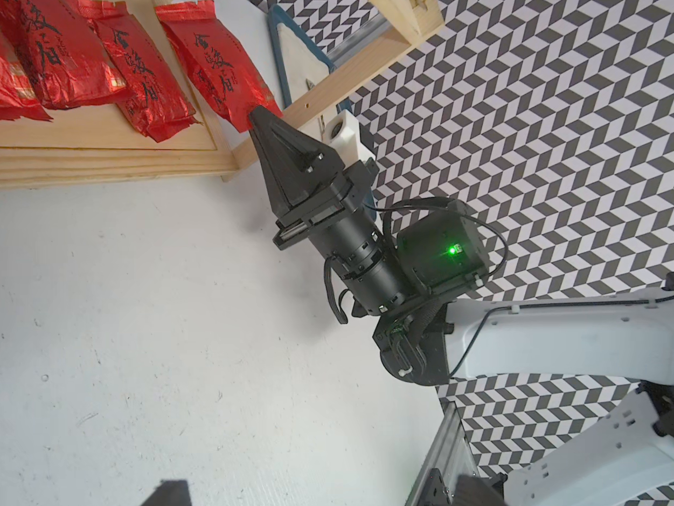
Question: In this image, is the red pouch seen at [218, 66] narrower than 10 centimeters? Answer yes or no.
Answer: Yes

Question: Length of the red pouch seen at [218, 66] (longest side) (centimetres)?
Answer: 10.2 centimeters

Question: Work out how far the red tea bag seen at [157, 109] is from the camera's viewpoint. Measure in centimetres.
Answer: 27.1 centimeters

Question: how far between the red pouch seen at [218, 66] and the red tea bag seen at [157, 109]
Measure in centimetres.
Answer: 6.3 centimeters

Question: distance from camera to the red pouch seen at [218, 66] (centimetres)?
Answer: 29.4 centimeters

